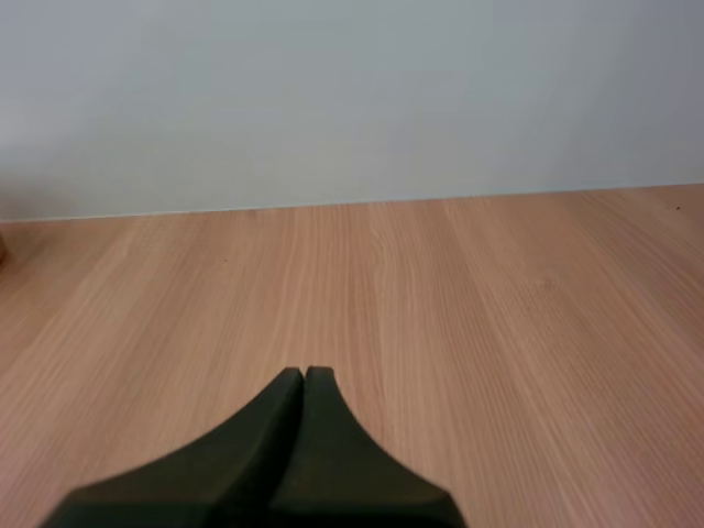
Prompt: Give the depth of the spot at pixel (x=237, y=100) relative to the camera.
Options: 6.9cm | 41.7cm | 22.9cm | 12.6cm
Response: 41.7cm

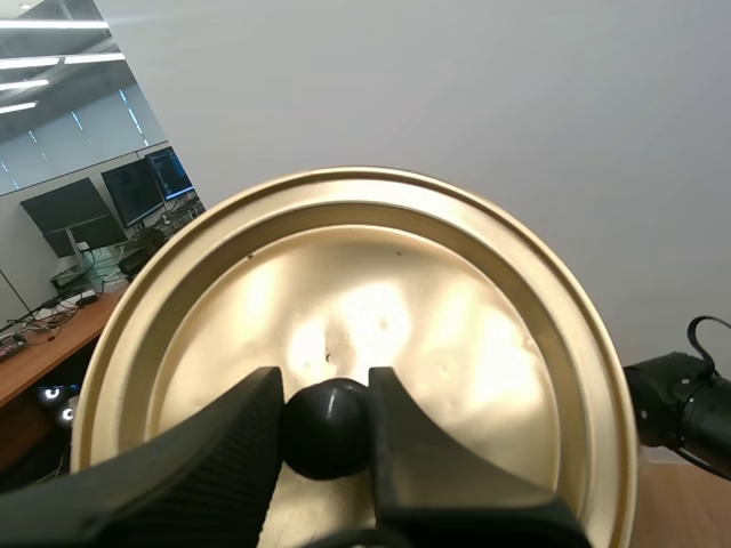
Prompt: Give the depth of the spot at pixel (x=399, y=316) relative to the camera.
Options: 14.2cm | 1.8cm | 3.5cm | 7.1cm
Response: 14.2cm

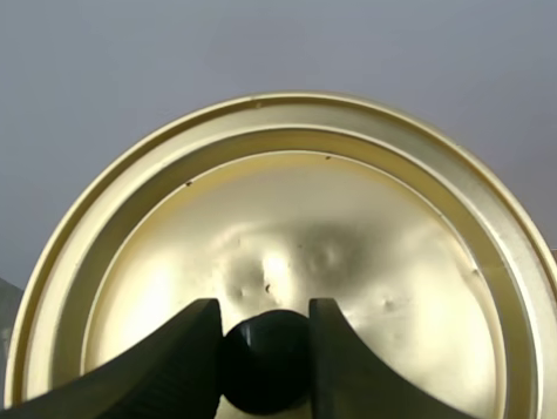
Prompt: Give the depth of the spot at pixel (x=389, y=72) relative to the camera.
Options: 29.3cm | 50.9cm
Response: 29.3cm

